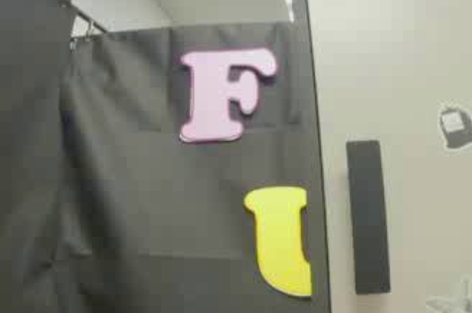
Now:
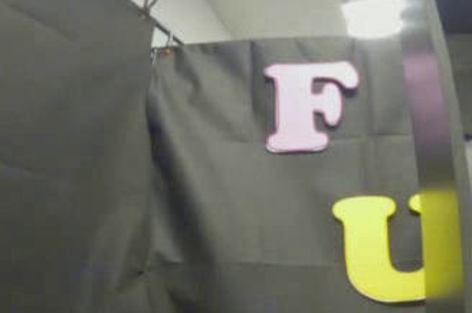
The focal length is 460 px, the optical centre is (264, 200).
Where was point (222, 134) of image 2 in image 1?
[135, 123]
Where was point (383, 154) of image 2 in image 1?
[298, 143]
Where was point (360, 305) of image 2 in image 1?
[271, 298]
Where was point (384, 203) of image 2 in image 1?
[298, 193]
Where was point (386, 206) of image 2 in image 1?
[300, 196]
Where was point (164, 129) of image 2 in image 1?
[77, 120]
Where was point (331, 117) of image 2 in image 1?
[247, 105]
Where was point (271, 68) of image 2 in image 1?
[188, 56]
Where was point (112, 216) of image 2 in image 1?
[21, 209]
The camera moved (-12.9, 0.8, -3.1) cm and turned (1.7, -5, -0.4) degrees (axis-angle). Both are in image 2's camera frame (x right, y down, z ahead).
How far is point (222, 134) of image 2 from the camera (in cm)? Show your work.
Same point in image 1: (135, 123)
Lens distortion: too large to triangulate
Depth by eye ≈ 132.9 cm
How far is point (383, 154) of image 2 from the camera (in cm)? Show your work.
Same point in image 1: (298, 143)
Lens distortion: too large to triangulate
Depth by eye ≈ 130.9 cm
